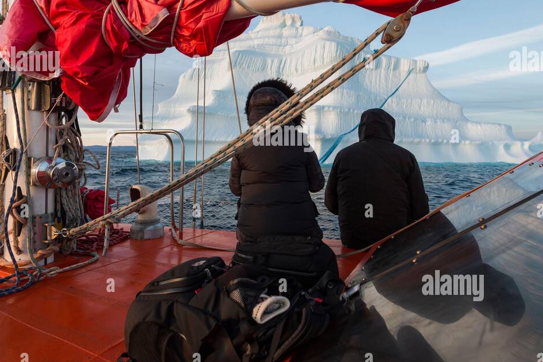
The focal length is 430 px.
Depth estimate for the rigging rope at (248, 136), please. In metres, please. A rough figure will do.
2.1 m
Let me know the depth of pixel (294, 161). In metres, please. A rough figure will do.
2.5 m
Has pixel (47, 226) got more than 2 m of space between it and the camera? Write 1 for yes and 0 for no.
1
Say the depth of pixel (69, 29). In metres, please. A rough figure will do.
2.3 m
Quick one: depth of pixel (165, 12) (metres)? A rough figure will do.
2.1 m
